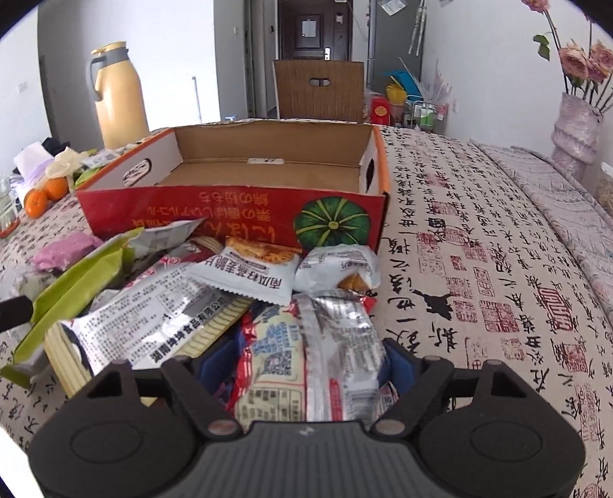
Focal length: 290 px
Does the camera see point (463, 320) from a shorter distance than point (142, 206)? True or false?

True.

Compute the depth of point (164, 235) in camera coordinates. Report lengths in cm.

20.0

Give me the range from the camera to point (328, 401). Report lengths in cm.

9.5

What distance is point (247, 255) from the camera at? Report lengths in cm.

17.9

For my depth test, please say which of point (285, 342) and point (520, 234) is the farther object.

point (520, 234)

